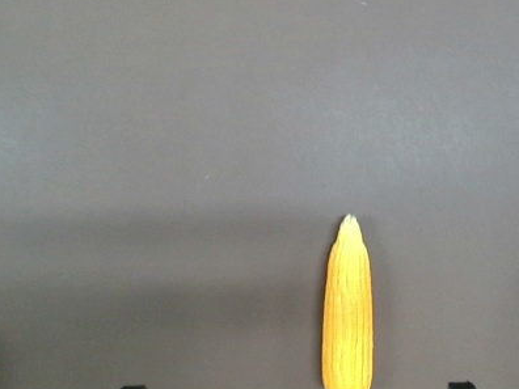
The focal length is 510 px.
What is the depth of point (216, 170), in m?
0.512
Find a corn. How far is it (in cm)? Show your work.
Pixel: (349, 326)
Endpoints: (324, 320), (371, 320)
Size in pixels = 371 − 324 = 47 px
Real size ≈ 4.6 cm
Depth = focal length × real size / size in pixels = 510 × 4.6 / 47 = 49.9 cm
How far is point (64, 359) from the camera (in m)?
0.526
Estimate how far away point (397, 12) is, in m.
0.501
